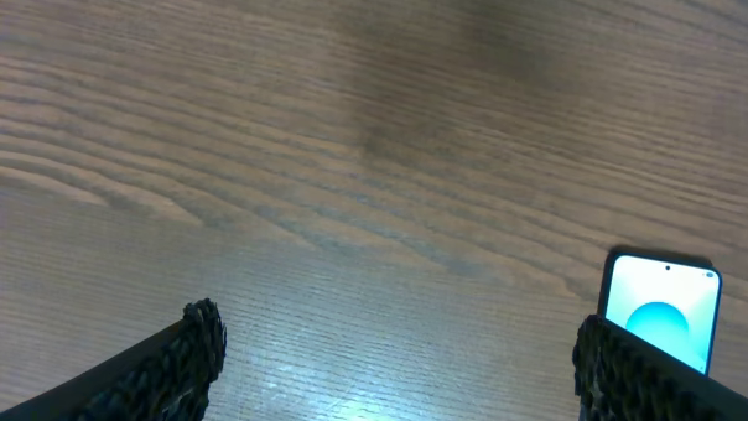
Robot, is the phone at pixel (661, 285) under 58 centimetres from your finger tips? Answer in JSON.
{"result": true}
